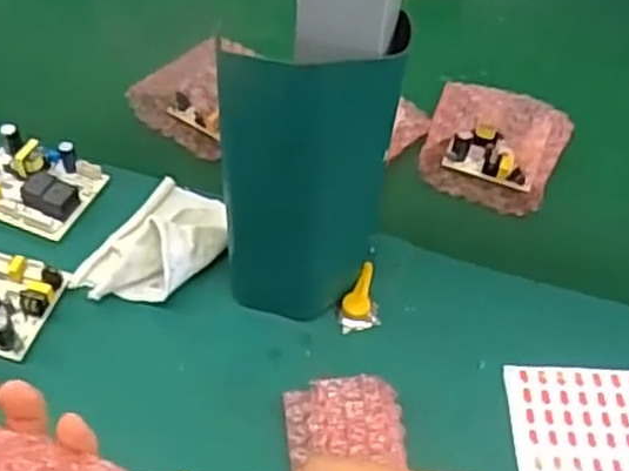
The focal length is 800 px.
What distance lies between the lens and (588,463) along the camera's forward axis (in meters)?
0.413

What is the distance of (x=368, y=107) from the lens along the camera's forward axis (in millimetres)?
377

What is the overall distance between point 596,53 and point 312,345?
14.10 inches

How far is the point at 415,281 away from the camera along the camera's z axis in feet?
1.581

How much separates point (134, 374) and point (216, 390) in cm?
4.7

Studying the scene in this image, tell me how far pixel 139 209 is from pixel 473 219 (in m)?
0.222

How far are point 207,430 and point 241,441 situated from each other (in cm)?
1.9

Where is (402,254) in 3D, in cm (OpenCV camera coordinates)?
(5.4, 1.2, 49.0)

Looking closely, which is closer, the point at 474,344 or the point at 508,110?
the point at 474,344

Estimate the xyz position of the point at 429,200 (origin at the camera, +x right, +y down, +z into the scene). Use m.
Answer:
(0.078, -0.024, 0.548)

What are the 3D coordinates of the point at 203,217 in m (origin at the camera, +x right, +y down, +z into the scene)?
(-0.069, -0.011, 0.494)

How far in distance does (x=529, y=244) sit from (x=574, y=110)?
134 mm

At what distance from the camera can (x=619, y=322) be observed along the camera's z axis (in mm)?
470

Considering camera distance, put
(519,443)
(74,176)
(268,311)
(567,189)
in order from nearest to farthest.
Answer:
(519,443)
(268,311)
(74,176)
(567,189)

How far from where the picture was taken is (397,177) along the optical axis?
55.3 centimetres

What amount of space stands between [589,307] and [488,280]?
60 mm

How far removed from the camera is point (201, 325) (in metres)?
0.459

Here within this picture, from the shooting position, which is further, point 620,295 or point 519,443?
point 620,295

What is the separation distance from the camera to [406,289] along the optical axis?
1.569 ft

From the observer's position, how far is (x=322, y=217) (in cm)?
40.9

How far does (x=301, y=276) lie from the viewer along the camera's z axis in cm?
43.6

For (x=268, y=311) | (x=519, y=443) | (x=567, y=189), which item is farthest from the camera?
(x=567, y=189)

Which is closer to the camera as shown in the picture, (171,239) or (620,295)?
(171,239)
